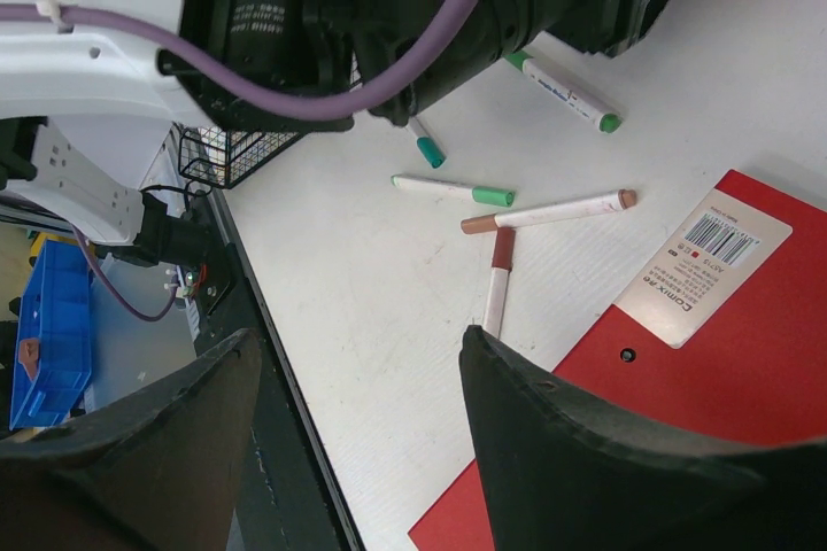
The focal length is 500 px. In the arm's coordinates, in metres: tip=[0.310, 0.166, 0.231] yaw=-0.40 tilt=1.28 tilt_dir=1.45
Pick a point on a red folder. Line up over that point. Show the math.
Red folder: at (750, 383)
Where the gripper would land: (606, 382)
Error right in the picture ≈ 0.072 m
Error up in the picture ≈ -0.006 m
Picture right, in the arm's axes = (cos(yaw), sin(yaw)) = (cos(-0.40), sin(-0.40)) = (0.921, -0.389)
Picture up, in the arm's axes = (-sin(yaw), cos(yaw)) = (0.389, 0.921)
Move = error right · picture right + error up · picture up = 0.072 · (0.921, -0.389) + (-0.006) · (0.389, 0.921) = (0.064, -0.034) m
Goal = tip + move = (0.310, 0.166) + (0.064, -0.034) = (0.374, 0.132) m
Length of the move = √(0.064² + (-0.034)²) = 0.072 m
Lined up before the move (within 0.02 m)? 0.072 ≥ 0.02, so no
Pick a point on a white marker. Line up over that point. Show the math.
White marker: at (615, 201)
Where the gripper would land: (606, 382)
Error right in the picture ≈ 0.024 m
Error up in the picture ≈ 0.109 m
Picture right, in the arm's axes = (cos(yaw), sin(yaw)) = (cos(-0.40), sin(-0.40)) = (0.921, -0.389)
Picture up, in the arm's axes = (-sin(yaw), cos(yaw)) = (0.389, 0.921)
Move = error right · picture right + error up · picture up = 0.024 · (0.921, -0.389) + 0.109 · (0.389, 0.921) = (0.065, 0.091) m
Goal = tip + move = (0.310, 0.166) + (0.065, 0.091) = (0.375, 0.257) m
Length of the move = √(0.065² + 0.091²) = 0.112 m
Lined up before the move (within 0.02 m)? 0.112 ≥ 0.02, so no
